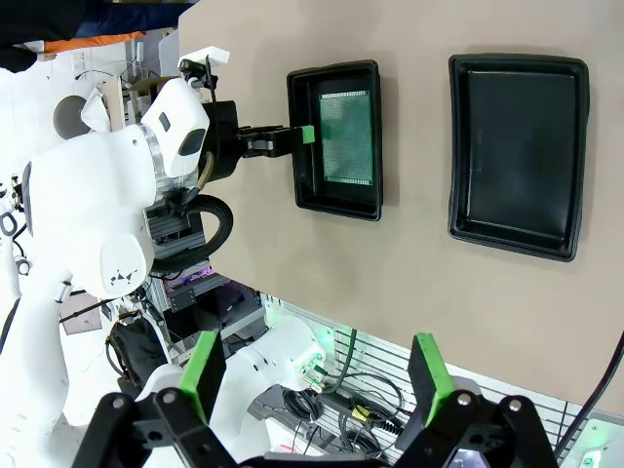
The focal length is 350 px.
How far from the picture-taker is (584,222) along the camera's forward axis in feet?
0.890

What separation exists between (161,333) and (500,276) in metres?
1.719

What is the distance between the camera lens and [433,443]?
0.270ft

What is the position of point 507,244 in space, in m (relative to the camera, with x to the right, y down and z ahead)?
(0.197, -0.001, 0.314)

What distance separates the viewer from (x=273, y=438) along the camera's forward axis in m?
1.152

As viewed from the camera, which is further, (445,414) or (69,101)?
(69,101)

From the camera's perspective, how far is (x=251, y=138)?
1.216 ft

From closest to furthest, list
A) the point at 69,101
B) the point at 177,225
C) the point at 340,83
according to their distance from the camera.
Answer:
the point at 340,83
the point at 69,101
the point at 177,225

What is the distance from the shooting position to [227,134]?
13.76 inches

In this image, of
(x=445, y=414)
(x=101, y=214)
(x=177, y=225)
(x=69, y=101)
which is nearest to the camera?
(x=445, y=414)

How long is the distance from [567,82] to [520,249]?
17.3 centimetres

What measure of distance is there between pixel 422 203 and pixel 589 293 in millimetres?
223

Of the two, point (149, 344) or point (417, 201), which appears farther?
point (149, 344)

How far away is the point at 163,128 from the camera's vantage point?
0.293 metres

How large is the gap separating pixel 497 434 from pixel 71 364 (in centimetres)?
313.6

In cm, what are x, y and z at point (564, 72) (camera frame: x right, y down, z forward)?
(23.3, -15.9, 23.2)

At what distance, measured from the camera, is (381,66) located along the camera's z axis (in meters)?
0.369

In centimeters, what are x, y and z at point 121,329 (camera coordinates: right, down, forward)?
(-102.7, 45.5, 165.7)

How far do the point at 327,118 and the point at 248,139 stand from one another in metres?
0.132

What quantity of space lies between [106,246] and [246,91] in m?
0.370

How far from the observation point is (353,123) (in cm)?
42.3

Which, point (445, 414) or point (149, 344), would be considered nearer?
point (445, 414)

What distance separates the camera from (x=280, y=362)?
760 millimetres
